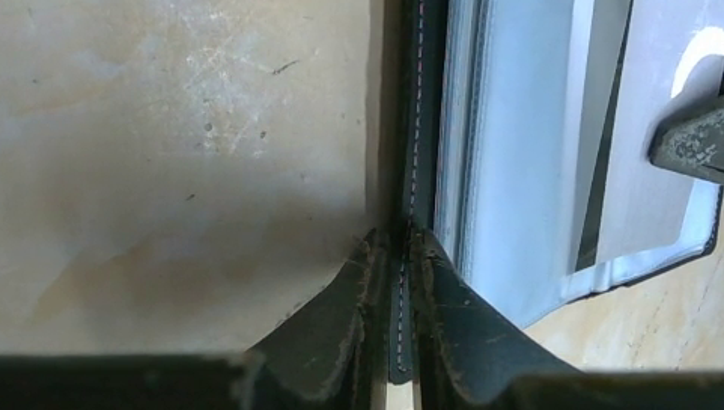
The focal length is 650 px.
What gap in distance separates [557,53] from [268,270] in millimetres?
86

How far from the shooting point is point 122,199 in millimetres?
116

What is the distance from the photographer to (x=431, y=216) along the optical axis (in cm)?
15.3

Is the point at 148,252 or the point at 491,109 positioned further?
the point at 491,109

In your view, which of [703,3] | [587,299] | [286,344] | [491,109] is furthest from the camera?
[587,299]

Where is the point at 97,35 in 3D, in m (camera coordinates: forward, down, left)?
(0.106, -0.027, 0.043)

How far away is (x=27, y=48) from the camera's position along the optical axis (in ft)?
0.330

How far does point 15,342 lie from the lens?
0.373 feet

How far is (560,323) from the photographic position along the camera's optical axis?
0.210m

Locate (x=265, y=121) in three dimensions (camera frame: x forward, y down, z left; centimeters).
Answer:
(12.8, -1.6, 1.9)

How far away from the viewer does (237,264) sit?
0.439 feet

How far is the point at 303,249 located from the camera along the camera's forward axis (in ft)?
0.466

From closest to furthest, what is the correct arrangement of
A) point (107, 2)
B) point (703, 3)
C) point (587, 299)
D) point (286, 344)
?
1. point (286, 344)
2. point (107, 2)
3. point (703, 3)
4. point (587, 299)

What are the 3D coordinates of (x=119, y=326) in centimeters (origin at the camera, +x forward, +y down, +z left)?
(12.3, 2.2, 4.4)

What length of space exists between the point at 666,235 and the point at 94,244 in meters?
0.178

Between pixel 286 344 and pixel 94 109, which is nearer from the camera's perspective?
pixel 286 344

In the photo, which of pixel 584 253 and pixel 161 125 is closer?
pixel 161 125

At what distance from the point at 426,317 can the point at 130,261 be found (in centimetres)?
5.8

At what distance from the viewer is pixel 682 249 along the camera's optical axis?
0.224 meters

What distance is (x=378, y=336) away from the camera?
3.41 inches

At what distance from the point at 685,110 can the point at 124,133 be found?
6.27 inches

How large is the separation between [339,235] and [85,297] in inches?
2.09

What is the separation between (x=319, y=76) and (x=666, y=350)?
0.680 feet
